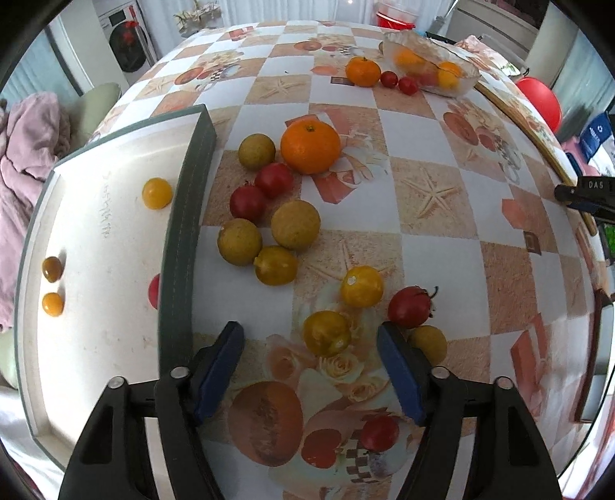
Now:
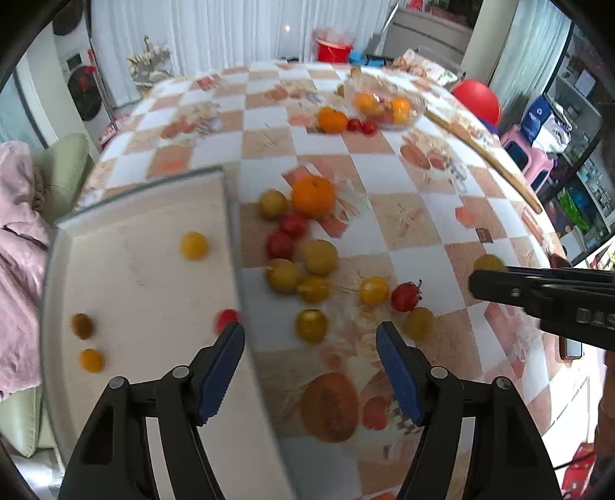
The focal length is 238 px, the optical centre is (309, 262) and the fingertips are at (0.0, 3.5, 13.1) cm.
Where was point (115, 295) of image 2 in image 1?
[83, 241]
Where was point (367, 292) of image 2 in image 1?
[350, 288]
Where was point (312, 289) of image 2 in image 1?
[267, 265]
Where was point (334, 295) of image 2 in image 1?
[307, 279]
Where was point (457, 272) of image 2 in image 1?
[490, 283]
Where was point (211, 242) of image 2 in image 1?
[173, 191]
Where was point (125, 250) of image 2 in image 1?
[101, 195]
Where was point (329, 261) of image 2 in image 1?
[303, 231]
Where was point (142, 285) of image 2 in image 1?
[106, 233]
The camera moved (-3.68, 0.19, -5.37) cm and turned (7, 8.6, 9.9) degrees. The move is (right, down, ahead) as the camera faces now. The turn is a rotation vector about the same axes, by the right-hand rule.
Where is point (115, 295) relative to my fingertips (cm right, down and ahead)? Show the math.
Match in image 1: (83, 241)
Lens distortion: too large to triangulate
Depth ≈ 15.3 cm
Right of the camera ≈ -16.9 cm
Down from the camera ≈ 2.9 cm
Offset = (right, down, depth) - fingertips = (-16.9, 2.9, 15.3) - (0.0, 3.5, 13.1) = (-16.9, -0.6, 2.2) cm
If I closed now, would that point be between the fingertips? no
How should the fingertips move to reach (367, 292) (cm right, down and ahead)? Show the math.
Match in image 1: (350, 288)
Lens distortion: small
With the camera's turn undone = (350, 288) rotated by (-7, -8.6, -9.9) degrees = (321, 313)
Disparity in x = 321 - 367 = -46 px
Pixels from centre = 321 - 309 = 12 px
Depth = (focal length × move right - pixels from centre × move ahead) / disparity = (238 × (-3.68) - 12 × (-5.37)) / (-46) = (-875.84 - (-64.44)) / (-46) = -811.4 / (-46) = 17.6 cm
Right of the camera = (x - centre x) × depth / focal length = (367 - 309) × 17.6 / 238 = 4.3 cm
Down from the camera = (y - centre y) × depth / focal length = (292 - 262) × 17.6 / 238 = 2.2 cm
Offset = (right, down, depth) - fingertips = (4.3, 2.2, 17.6) - (0.0, 3.5, 13.1) = (4.3, -1.3, 4.5) cm
If I closed now, would that point be between the fingertips? no
